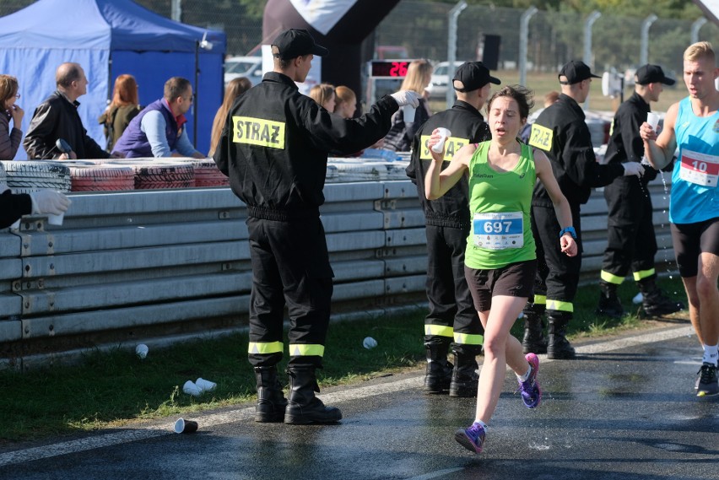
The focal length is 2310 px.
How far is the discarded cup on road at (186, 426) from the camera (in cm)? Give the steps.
Edges: (174, 425), (198, 427)
True size ≈ 12.7 cm
Apparent size = sqrt((198 - 174)^2 + (427 - 425)^2) = 24 px
Depth = focal length * true size / apparent size = 2310 * 12.7 / 24 = 1222.4 cm
